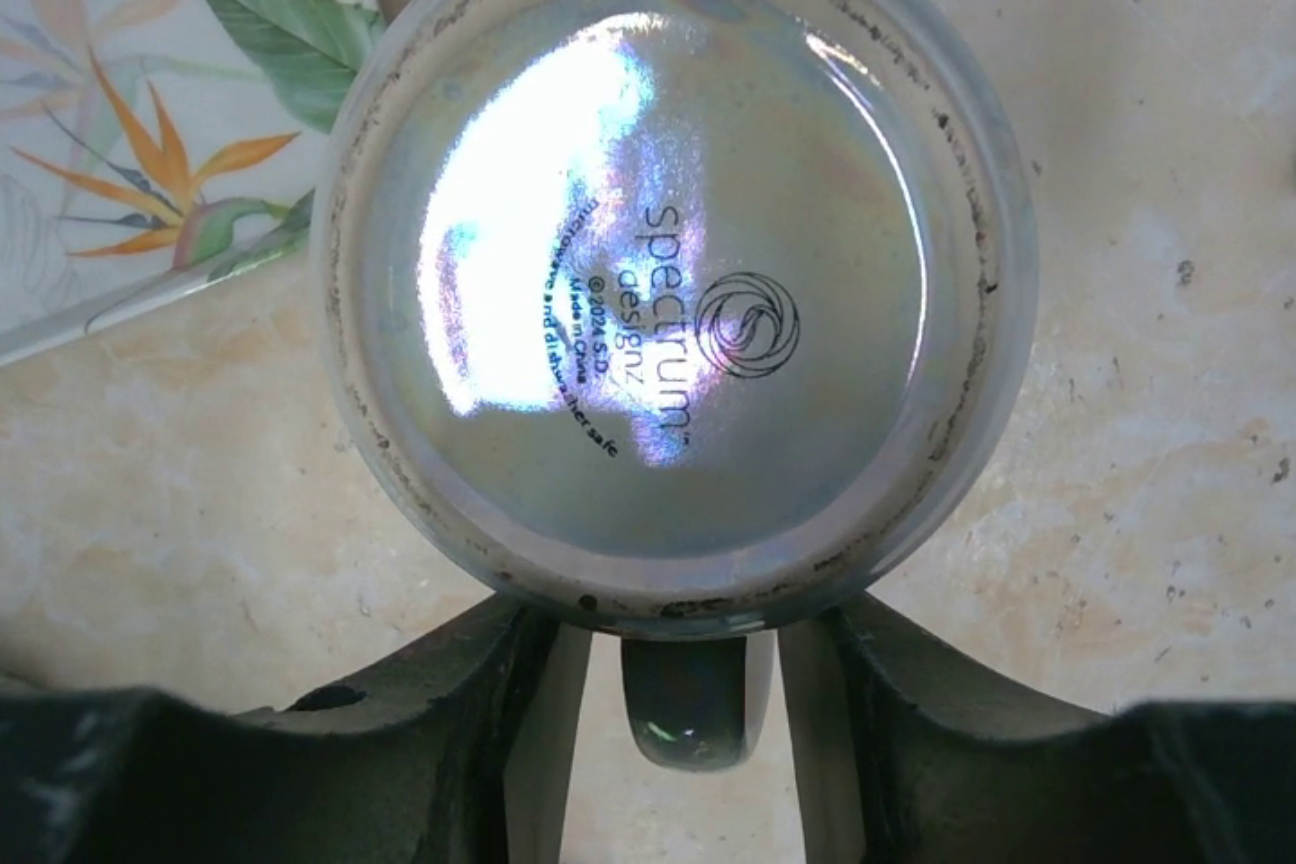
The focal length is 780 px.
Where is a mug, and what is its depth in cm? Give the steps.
Position in the image: (674, 247)
Endpoints: (333, 384), (1019, 384)
Span in pixels = 1019 - 333 = 686 px
Real span ≈ 7.8 cm
Depth = focal length * real span / span in pixels = 780 * 7.8 / 686 = 8.9 cm
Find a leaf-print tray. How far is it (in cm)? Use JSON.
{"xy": [139, 112], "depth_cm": 20.3}
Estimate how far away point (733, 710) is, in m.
0.11
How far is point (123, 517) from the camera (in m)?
0.24
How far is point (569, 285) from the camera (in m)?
0.08
